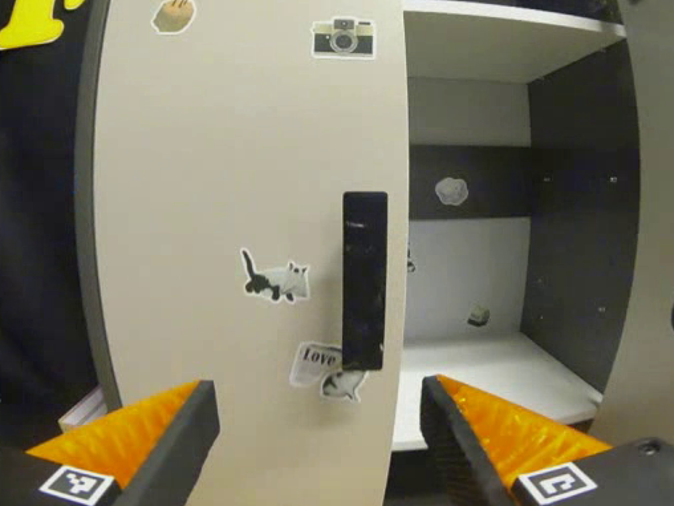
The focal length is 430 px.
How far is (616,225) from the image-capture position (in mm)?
389

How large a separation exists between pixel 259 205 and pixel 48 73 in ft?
2.279

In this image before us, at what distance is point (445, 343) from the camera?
634 mm

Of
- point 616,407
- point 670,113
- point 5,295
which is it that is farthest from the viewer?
point 5,295

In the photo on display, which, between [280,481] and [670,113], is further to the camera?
[280,481]

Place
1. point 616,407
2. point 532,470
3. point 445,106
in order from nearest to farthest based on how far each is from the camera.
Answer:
point 532,470, point 616,407, point 445,106

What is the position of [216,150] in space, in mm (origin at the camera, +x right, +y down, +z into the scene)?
(-91, -86, 301)

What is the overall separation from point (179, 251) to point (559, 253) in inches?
18.71

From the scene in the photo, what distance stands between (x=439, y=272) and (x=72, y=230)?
67.3 centimetres

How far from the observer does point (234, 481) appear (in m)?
0.373

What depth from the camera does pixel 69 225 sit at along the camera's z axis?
70.5 cm

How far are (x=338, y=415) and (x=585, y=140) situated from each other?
1.419 ft

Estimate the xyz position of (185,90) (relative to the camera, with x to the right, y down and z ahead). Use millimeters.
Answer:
(-118, -139, 291)

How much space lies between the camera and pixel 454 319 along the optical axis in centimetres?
64.9

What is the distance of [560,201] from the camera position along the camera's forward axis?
1.675 feet

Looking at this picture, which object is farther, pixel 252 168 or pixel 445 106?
pixel 445 106

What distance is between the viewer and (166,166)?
0.303 meters

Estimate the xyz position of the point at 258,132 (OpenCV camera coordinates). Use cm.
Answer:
(-5.9, -10.1, 29.9)

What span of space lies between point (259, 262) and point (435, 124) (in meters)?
0.396

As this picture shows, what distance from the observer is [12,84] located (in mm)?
616

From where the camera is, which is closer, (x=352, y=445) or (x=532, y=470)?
(x=532, y=470)

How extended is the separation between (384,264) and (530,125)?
1.477 ft

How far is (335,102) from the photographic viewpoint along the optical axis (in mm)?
294
